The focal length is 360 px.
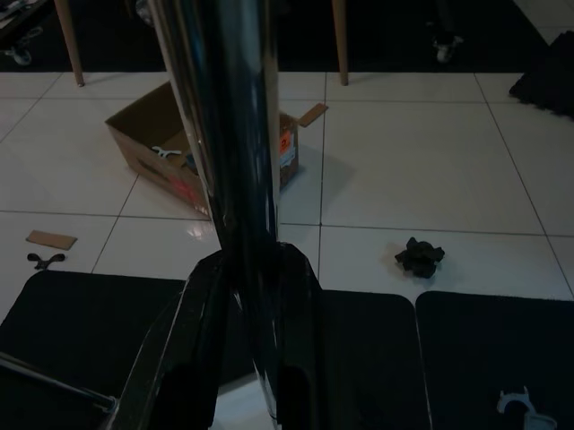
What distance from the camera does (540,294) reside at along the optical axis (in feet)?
2.537

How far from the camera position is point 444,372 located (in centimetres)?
68.3

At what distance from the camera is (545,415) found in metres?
0.625

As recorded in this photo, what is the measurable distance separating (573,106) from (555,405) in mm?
933

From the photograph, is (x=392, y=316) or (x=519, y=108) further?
(x=519, y=108)

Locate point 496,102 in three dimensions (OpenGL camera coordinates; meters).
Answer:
(0.697, 0.363, -1.202)

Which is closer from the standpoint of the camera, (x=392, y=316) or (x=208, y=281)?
(x=208, y=281)

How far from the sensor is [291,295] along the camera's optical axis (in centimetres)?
7.7

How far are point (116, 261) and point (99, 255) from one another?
5.2cm

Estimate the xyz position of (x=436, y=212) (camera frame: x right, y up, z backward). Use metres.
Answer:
(0.380, -0.003, -0.923)

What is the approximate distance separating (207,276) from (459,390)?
73.5 centimetres

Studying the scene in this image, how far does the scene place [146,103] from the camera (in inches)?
40.70

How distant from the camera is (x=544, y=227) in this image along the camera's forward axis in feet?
2.880

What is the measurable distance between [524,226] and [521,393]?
40.5 centimetres

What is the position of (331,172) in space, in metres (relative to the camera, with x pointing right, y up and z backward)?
(0.127, 0.111, -1.037)

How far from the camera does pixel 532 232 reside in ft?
2.857

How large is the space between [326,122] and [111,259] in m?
0.751

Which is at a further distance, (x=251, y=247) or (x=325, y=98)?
(x=325, y=98)

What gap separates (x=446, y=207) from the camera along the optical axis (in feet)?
3.056

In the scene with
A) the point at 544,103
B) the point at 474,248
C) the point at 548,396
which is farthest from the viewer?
the point at 544,103

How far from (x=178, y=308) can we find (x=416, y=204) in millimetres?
940

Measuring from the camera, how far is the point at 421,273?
0.780m

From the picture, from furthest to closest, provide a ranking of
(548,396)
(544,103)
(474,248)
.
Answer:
(544,103) → (474,248) → (548,396)
